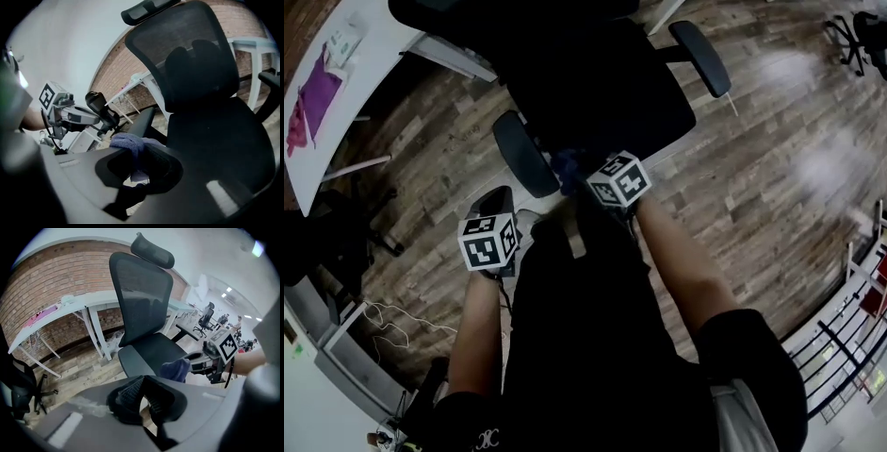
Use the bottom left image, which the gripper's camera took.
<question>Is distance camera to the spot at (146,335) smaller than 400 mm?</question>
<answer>No</answer>
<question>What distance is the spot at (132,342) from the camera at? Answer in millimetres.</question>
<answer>Roughly 508 mm</answer>
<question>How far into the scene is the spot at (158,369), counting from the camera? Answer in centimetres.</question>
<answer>Roughly 41.2 cm</answer>
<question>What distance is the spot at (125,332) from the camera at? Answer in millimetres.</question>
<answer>Roughly 381 mm</answer>
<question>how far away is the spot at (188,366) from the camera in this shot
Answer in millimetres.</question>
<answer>Roughly 145 mm</answer>
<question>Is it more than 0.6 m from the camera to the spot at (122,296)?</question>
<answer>No</answer>
